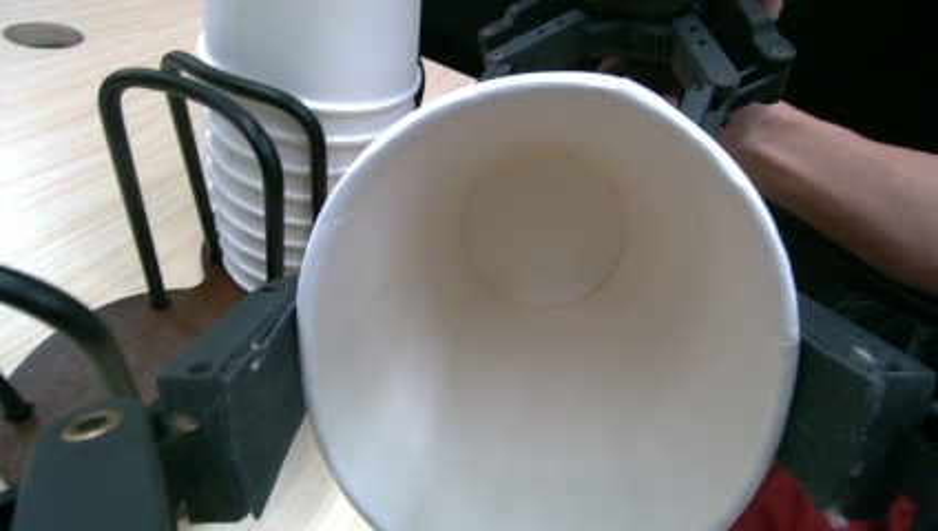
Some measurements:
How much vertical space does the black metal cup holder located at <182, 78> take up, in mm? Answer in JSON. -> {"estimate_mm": 131}
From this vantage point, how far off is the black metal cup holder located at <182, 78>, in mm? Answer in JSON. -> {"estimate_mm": 153}
